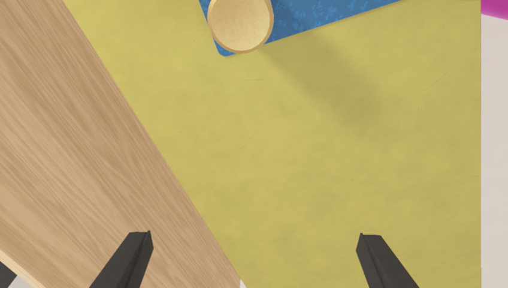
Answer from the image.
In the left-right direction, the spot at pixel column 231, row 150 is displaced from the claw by 4 cm left.
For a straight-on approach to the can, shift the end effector 1 cm left and 4 cm up.
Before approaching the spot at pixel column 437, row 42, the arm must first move 26 cm right and 0 cm up.
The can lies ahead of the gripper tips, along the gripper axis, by 24 cm.
